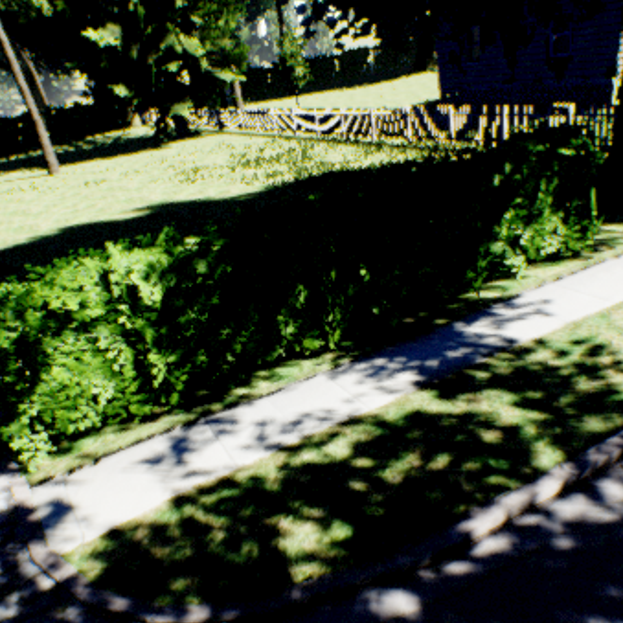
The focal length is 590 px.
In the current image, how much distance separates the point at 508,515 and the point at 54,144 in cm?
6117

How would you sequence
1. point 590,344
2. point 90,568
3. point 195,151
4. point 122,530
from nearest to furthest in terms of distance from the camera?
1. point 90,568
2. point 122,530
3. point 590,344
4. point 195,151

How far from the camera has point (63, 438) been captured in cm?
685

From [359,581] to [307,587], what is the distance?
412mm

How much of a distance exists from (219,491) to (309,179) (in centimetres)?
1576

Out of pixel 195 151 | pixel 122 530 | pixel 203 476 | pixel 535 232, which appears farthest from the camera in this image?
pixel 195 151

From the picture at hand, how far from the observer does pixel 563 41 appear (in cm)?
3417

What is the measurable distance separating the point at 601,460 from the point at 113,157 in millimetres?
37234

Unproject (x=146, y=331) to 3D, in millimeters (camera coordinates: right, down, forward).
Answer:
(-1986, 263, 6970)

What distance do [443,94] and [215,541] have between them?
30.2m

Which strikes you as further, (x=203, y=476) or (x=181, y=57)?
(x=181, y=57)

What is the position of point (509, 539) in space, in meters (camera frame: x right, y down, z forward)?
(1.66, 1.92, 4.84)

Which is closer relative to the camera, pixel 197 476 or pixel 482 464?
pixel 482 464

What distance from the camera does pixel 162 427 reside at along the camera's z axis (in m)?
7.05

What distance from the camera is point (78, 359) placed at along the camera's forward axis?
22.5 ft

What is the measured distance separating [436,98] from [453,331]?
32.3 m

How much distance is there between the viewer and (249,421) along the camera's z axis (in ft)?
22.6

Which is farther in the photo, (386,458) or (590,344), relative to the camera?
(590,344)

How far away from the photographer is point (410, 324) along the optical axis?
8880 millimetres

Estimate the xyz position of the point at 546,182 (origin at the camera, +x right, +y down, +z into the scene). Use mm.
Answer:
(3555, -1910, 9246)

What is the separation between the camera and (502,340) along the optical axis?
7781 millimetres

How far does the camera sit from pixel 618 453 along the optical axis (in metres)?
5.52

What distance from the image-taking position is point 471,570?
4.60 m
